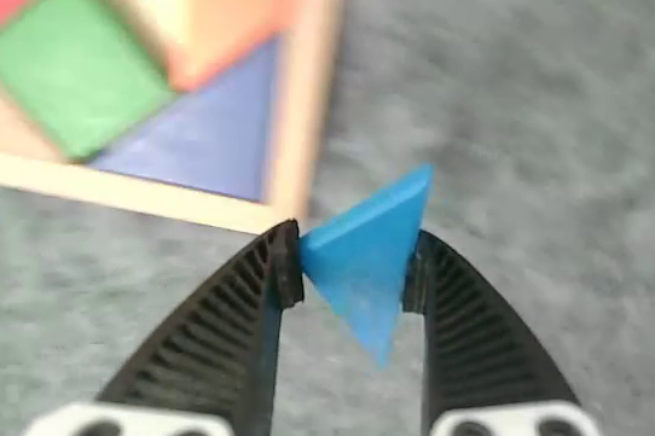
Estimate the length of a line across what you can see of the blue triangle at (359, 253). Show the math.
True size ≈ 2.3 cm
Edges: (302, 240), (406, 265)
Apparent size = √((406 − 302)² + (265 − 240)²) = 107 px
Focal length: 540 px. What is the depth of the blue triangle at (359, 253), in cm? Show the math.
Depth = focal length × true size / apparent size = 540 × 2.3 / 107 = 11.6 cm
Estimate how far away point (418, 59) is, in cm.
14.5
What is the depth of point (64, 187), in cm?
15.6
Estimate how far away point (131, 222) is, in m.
0.163
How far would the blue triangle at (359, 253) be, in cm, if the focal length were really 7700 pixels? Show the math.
Depth = focal length × true size / apparent size = 7700 × 2.3 / 107 = 165.5 cm
